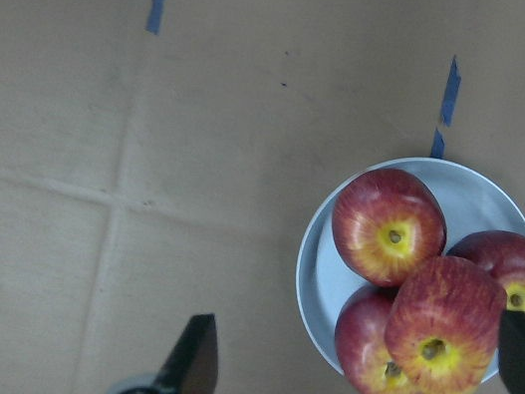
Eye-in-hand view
Estimate how far the plate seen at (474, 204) sits to the left or right of the gripper tips.

104 millimetres right.

How far must you still advance to be level with the apple seen at (389, 219)?

Looks like 129 millimetres.

Determine the left-right offset of the apple seen at (389, 219) from the fingertips.

Roughly 29 millimetres right for the apple seen at (389, 219).

